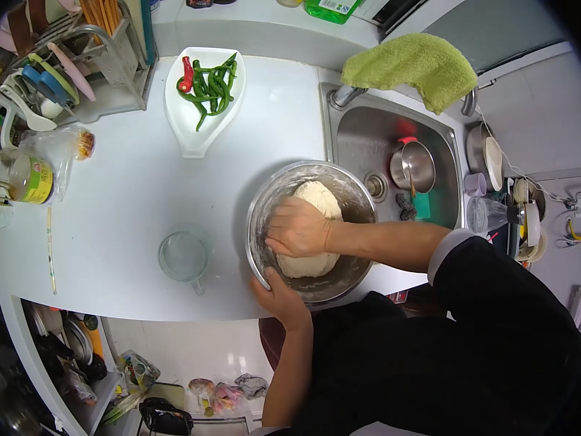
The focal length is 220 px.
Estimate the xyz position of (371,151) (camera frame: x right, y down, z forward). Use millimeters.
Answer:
(300, -245, 764)

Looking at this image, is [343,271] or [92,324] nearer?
[343,271]

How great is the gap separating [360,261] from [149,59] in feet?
1.95

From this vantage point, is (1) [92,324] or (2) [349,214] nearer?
(2) [349,214]

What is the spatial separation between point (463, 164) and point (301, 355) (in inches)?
36.10

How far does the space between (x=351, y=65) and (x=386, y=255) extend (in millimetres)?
366

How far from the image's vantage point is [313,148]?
474mm

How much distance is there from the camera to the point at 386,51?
0.926ft

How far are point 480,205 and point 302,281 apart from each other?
825 mm

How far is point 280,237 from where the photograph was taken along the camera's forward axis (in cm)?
36.9

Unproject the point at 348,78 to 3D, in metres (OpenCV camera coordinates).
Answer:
(0.125, -0.291, 0.392)

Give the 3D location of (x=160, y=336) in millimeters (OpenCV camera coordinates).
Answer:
(-788, 729, 1065)

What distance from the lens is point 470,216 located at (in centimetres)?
70.7

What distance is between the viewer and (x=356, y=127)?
0.72 metres

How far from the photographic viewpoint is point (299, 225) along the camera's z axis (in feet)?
1.19

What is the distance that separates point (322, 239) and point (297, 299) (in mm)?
107

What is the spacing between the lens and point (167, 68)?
371mm

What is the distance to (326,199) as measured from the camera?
0.42 metres

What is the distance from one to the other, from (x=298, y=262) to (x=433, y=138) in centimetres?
77.1

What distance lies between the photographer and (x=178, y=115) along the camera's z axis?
14.61 inches
